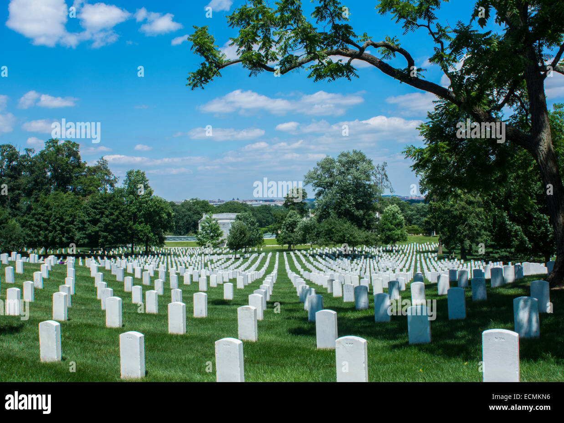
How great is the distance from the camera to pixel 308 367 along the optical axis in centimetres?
634

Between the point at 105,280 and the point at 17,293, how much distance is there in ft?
36.4

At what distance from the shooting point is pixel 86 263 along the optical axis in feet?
85.7

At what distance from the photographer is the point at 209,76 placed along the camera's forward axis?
10.4 meters

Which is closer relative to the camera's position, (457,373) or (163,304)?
(457,373)

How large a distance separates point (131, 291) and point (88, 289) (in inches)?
66.7

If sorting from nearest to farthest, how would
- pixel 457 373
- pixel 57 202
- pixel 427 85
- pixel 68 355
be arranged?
pixel 457 373
pixel 68 355
pixel 427 85
pixel 57 202

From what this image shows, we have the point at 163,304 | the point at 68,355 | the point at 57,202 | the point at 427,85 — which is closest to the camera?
the point at 68,355

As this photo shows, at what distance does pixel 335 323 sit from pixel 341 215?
47.3 metres

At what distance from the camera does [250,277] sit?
24870mm

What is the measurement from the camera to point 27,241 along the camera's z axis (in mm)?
46082

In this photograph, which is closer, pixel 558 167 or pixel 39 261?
pixel 558 167

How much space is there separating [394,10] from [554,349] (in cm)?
864

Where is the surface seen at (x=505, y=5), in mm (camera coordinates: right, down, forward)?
(5104, -4719, 9104)

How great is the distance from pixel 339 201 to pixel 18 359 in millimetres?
48784

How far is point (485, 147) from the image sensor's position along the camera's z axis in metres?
11.7

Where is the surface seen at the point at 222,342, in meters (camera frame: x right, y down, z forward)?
(-0.80, 1.77, 5.33)

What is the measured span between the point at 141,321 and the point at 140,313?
1.54 meters

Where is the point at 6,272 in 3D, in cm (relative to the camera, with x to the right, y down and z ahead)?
(-1124, 248, 1599)

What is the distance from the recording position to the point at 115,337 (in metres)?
8.35

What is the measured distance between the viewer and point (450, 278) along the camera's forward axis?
16515 millimetres

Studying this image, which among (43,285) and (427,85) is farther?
(43,285)

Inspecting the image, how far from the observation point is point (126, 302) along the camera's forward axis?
559 inches
